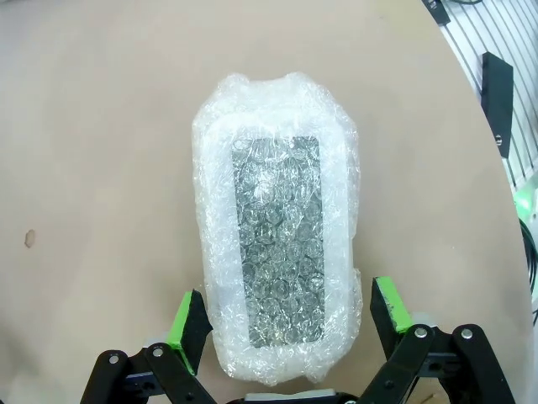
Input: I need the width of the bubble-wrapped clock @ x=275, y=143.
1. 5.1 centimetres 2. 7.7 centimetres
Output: 2. 7.7 centimetres
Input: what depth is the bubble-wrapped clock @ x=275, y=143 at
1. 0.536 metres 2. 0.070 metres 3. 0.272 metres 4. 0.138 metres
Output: 4. 0.138 metres
